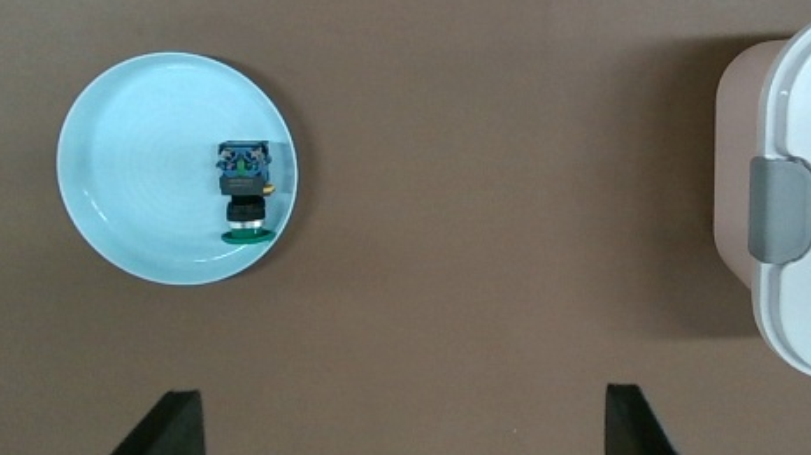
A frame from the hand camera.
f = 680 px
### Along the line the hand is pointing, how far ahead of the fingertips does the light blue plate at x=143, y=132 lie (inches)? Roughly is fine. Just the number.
15

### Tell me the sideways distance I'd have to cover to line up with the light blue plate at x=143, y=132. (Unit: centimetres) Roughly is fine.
left: 23

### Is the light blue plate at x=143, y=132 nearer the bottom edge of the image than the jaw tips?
no

